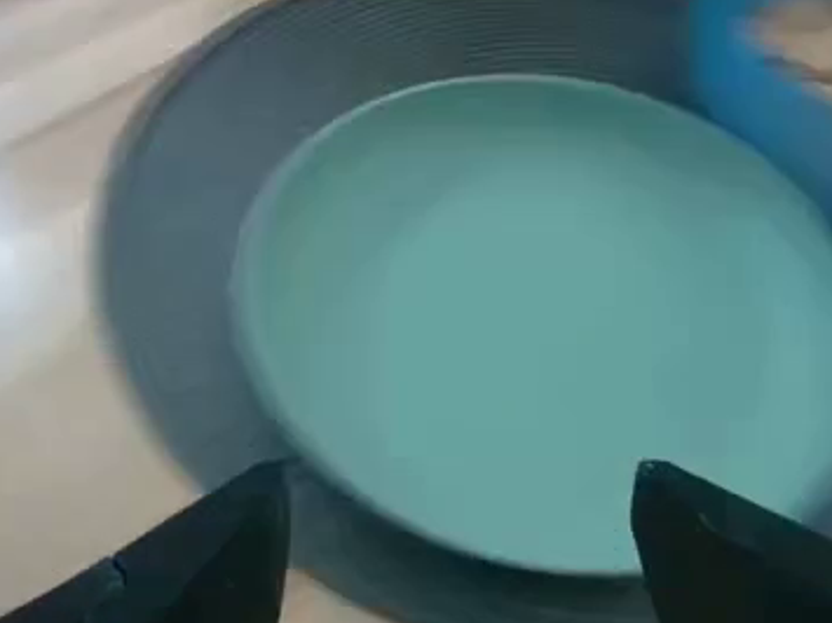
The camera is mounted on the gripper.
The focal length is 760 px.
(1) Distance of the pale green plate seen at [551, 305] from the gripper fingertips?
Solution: Something like 16.6 centimeters.
